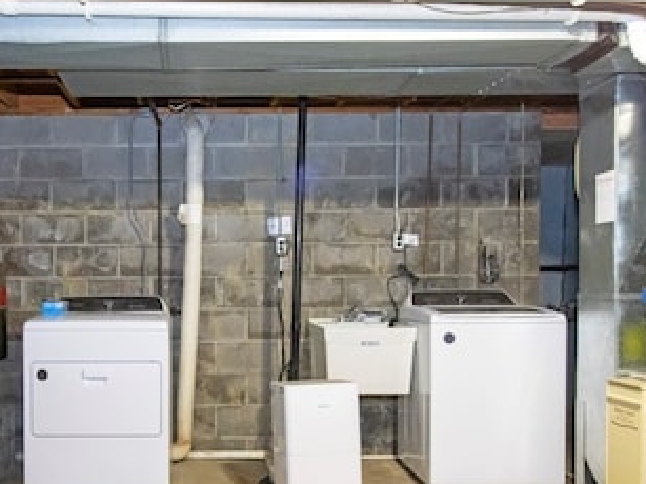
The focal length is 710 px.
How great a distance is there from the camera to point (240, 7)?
2.57m

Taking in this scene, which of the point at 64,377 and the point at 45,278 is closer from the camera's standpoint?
the point at 64,377

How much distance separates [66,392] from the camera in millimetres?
3172

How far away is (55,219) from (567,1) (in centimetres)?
283

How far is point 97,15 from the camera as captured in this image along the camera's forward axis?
8.34 feet

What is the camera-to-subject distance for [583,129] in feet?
11.9

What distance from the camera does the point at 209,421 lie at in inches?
161

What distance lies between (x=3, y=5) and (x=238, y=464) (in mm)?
2699

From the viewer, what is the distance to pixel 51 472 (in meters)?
3.15

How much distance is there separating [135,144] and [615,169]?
2.50 m

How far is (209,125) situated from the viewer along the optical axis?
4.23 m

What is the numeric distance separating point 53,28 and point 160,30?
15.8 inches

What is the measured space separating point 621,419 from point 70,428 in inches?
94.4

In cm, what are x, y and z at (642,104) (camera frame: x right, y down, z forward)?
(132, -56, 334)

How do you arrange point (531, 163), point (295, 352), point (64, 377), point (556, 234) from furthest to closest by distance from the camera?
point (556, 234), point (531, 163), point (295, 352), point (64, 377)

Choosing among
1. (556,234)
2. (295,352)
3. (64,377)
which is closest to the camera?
(64,377)

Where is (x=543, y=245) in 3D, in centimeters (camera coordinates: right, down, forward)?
(164, 5, 579)

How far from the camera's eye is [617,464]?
9.99 feet

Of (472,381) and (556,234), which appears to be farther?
(556,234)

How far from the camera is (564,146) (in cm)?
540

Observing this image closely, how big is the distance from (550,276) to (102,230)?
3.45 m

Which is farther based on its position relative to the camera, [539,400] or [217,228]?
[217,228]

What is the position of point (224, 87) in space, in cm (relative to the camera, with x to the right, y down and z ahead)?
(-48, -73, 343)
